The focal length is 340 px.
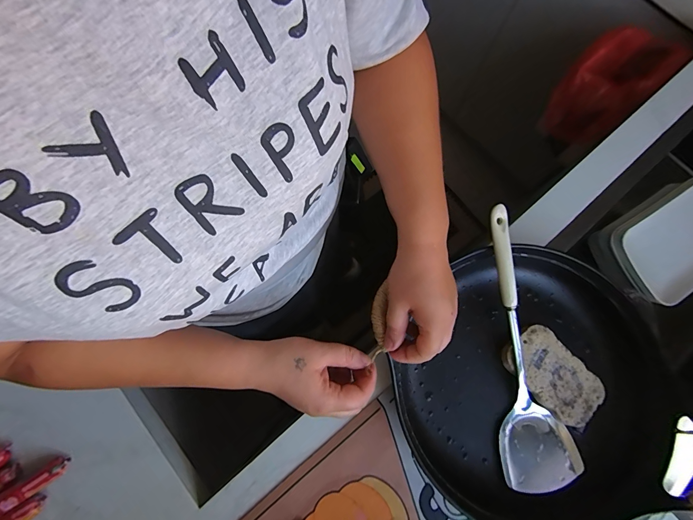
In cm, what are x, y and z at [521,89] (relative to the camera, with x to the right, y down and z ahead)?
(50.4, -48.9, 98.8)

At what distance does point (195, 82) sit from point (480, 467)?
489 mm

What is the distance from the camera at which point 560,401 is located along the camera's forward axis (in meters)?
0.428

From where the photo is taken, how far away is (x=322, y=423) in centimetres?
43.6

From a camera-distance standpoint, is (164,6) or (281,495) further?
(281,495)

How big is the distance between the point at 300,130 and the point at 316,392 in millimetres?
232

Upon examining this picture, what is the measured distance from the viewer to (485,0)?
92.6 cm

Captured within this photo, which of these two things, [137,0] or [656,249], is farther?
[656,249]

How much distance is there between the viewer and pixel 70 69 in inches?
5.17

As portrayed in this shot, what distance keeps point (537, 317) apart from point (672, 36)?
2.210 ft

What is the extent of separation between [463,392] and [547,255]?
0.209 meters

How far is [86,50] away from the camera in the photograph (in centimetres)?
12.8

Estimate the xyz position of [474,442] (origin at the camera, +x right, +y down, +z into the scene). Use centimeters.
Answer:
(16.0, 22.9, 43.0)

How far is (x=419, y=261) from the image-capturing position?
329mm

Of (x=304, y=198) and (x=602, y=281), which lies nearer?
(x=304, y=198)

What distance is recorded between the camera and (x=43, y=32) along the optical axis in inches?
4.70

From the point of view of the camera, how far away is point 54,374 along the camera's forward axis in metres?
0.285

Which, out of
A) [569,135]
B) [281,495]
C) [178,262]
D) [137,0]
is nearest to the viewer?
[137,0]

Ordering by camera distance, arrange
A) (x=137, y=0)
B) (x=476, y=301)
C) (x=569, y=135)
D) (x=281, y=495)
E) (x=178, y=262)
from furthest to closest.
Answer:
(x=569, y=135)
(x=476, y=301)
(x=281, y=495)
(x=178, y=262)
(x=137, y=0)

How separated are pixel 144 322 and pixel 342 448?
12.76 inches

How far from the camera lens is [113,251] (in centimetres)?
17.2

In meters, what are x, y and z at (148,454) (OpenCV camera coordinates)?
(-0.244, 0.240, 0.424)

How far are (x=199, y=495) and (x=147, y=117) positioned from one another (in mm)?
459
